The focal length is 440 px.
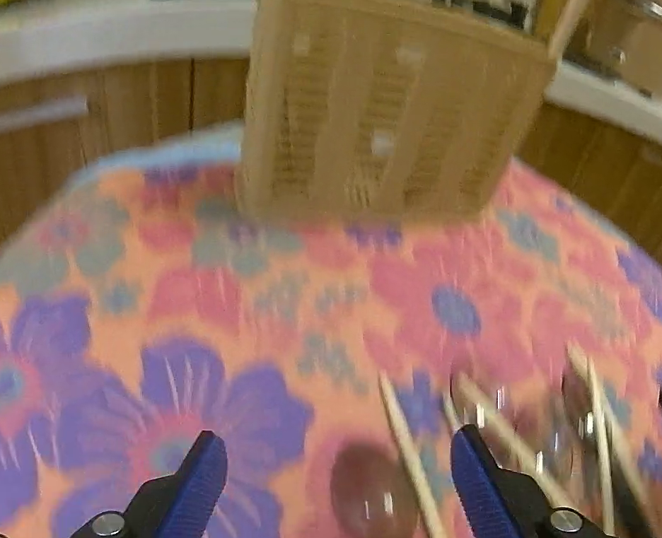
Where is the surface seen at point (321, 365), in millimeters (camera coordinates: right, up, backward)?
(-5, -46, -203)

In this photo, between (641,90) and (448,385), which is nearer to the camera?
(448,385)

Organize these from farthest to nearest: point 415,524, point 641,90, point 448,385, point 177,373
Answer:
point 641,90, point 448,385, point 177,373, point 415,524

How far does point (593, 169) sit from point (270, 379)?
0.70 meters

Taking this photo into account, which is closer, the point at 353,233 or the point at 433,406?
the point at 433,406

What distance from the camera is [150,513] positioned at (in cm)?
7.2

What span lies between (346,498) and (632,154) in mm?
792

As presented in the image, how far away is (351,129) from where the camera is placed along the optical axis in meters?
0.24

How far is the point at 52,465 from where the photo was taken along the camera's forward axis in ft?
0.45

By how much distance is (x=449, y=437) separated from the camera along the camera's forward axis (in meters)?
0.18

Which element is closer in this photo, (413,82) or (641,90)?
(413,82)

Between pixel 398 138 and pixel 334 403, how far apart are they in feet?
0.52

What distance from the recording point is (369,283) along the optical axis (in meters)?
0.25

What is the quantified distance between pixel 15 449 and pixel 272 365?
127 mm

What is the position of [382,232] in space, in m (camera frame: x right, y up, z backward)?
(0.034, 0.025, -0.291)

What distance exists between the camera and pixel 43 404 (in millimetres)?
157

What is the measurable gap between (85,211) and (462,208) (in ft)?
0.87

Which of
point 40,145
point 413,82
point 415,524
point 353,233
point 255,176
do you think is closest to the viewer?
point 415,524

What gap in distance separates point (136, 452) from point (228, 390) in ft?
0.16

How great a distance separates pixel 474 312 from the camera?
0.25 metres

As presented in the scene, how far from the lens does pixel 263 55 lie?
208 mm

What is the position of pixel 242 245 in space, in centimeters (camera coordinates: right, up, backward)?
(-5.2, 1.4, -25.5)

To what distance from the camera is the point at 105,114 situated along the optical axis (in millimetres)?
377
